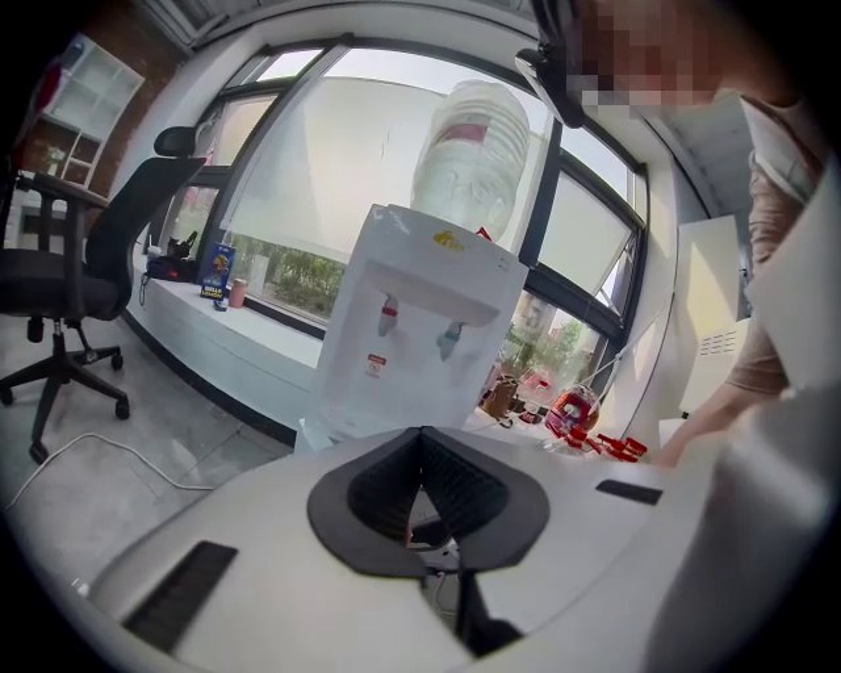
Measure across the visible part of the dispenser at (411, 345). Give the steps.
True size ≈ 29.4 cm
Endpoints: (330, 318), (487, 372)
Apparent size = √((487 − 330)² + (372 − 318)²) = 166 px
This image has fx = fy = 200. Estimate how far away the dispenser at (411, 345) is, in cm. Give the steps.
Distance = focal length × true size / apparent size = 200 × 29.4 / 166 = 35.4 cm
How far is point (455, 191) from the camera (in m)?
0.33
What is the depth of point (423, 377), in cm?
35.8
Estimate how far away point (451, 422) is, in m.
0.36
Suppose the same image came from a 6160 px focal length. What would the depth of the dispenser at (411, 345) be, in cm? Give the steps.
Distance = focal length × true size / apparent size = 6160 × 29.4 / 166 = 1091.0 cm
